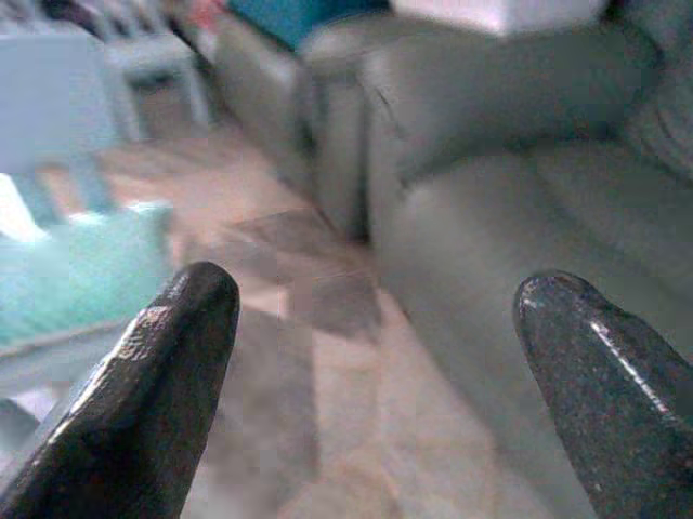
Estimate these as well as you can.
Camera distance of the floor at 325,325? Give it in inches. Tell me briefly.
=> Maybe 41.0 in.
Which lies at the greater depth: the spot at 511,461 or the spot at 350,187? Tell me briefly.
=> Probably the spot at 350,187.
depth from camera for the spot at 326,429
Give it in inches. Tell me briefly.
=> Roughly 33.7 in.
